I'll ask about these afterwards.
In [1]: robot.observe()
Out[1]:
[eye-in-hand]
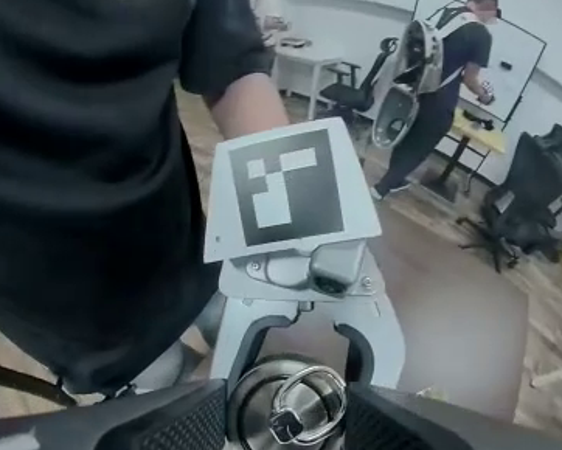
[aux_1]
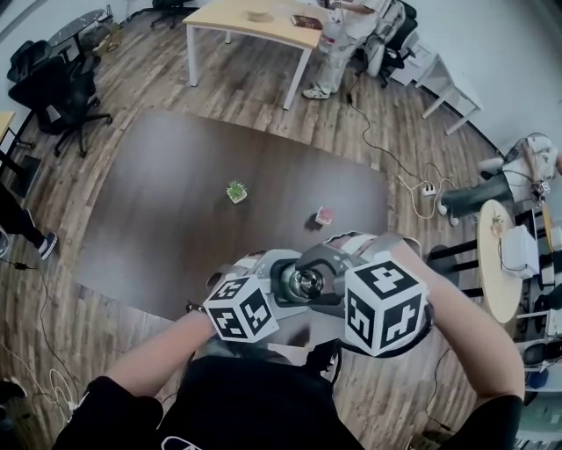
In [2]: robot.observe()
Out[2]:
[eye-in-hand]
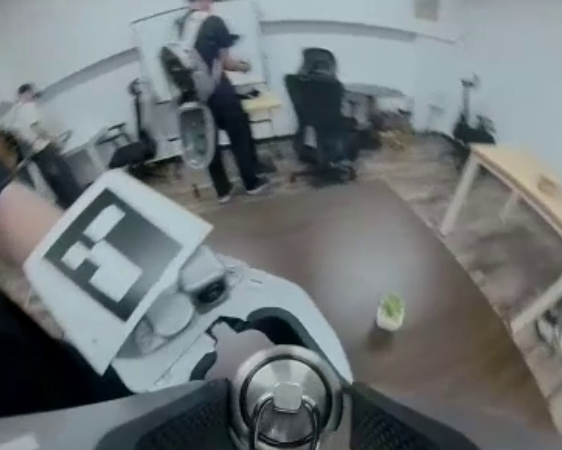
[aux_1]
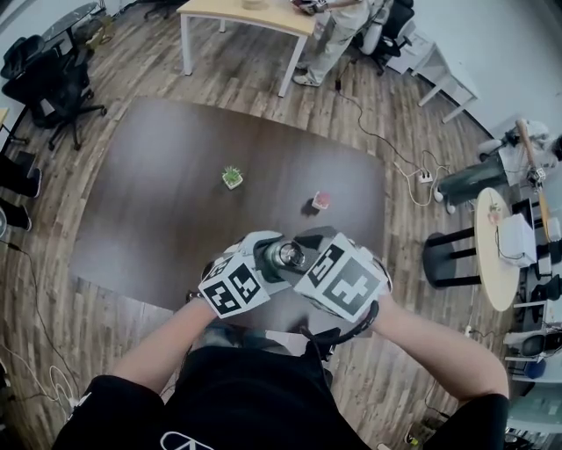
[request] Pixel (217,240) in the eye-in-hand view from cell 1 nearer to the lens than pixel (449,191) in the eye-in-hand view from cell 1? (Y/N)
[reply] Y.
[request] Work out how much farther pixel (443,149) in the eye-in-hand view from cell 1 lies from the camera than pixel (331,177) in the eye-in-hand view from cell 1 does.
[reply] 101.9 inches.
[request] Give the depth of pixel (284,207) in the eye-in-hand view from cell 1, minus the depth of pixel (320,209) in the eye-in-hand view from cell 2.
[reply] -28.0 inches.
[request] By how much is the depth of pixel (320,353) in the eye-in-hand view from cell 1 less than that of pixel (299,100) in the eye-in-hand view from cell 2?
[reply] 49.0 inches.
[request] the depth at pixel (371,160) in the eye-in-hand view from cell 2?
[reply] 114.1 inches.
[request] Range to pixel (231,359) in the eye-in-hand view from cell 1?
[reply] 5.3 inches.
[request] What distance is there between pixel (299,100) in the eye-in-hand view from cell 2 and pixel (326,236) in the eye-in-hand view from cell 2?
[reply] 55.5 inches.
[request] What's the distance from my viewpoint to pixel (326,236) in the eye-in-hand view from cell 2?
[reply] 28.4 inches.
